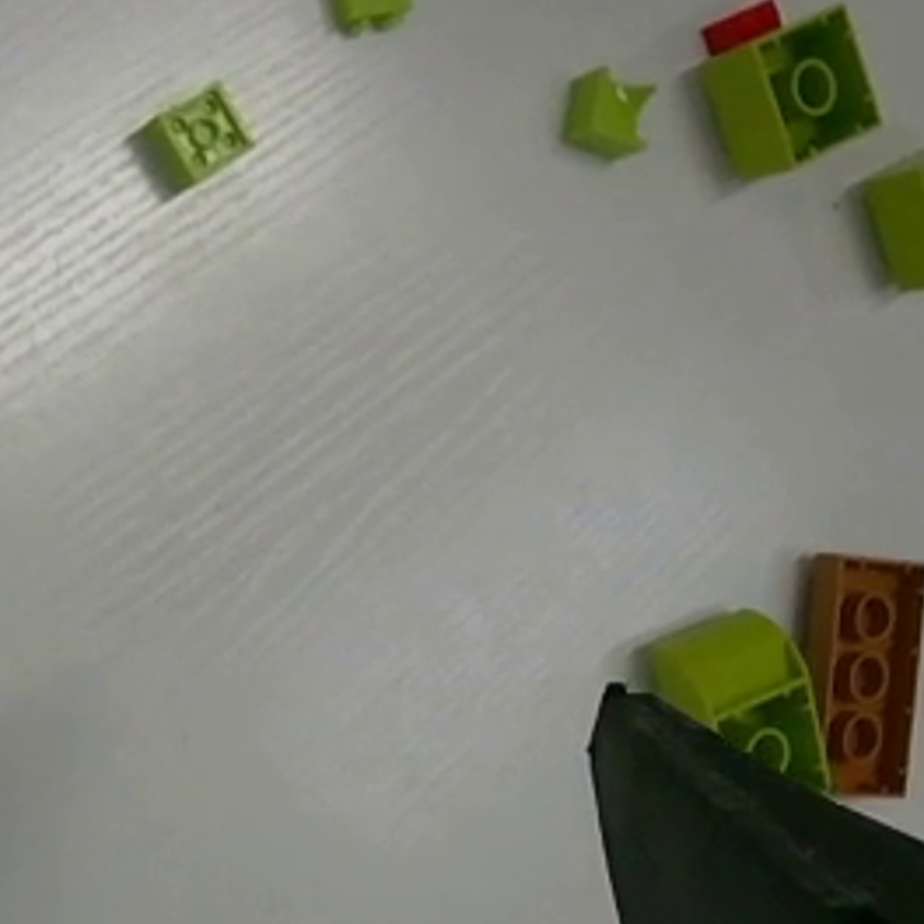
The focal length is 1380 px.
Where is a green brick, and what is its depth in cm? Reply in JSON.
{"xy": [792, 96], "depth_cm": 32.9}
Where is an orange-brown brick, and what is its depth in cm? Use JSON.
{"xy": [862, 603], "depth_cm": 35.8}
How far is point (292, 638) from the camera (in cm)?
30.9
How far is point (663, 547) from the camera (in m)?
0.35
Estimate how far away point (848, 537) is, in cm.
36.9
